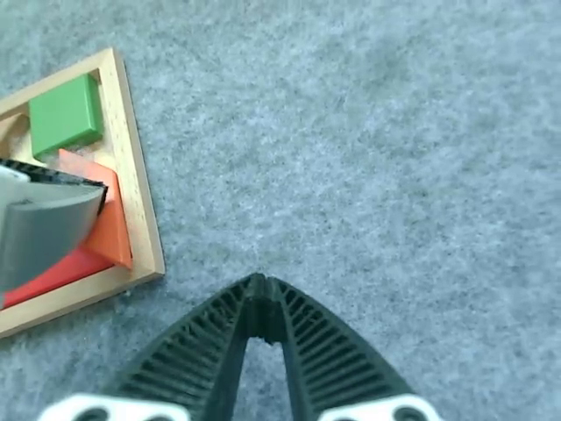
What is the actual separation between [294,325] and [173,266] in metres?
0.082

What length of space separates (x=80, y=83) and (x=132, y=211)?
0.077 m

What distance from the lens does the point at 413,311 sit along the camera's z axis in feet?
0.454

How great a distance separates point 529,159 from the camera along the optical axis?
0.142 metres

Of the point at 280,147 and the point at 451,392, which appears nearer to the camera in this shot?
the point at 451,392

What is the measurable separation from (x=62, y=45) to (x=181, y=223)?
0.136 m

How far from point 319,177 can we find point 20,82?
184mm

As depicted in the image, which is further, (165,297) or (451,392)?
(165,297)

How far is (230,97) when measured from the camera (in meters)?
0.182

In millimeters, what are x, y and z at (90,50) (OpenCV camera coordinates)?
(-108, -87, 214)

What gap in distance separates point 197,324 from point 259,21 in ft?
0.491

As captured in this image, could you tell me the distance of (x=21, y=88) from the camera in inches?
8.68

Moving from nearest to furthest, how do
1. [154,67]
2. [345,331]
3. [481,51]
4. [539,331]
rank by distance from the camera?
[345,331] < [539,331] < [481,51] < [154,67]

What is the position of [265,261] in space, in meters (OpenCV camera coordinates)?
(-0.010, 0.020, 0.157)

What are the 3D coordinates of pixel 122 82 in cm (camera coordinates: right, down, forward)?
(-8.2, -6.2, 19.3)

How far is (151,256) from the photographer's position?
0.526 feet

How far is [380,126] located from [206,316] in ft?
0.333

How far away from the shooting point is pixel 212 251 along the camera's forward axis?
0.537 feet

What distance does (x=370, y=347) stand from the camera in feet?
0.305

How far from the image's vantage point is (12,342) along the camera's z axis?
0.177 metres

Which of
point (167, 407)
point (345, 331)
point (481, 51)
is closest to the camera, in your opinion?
point (167, 407)

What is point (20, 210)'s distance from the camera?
9.9 cm
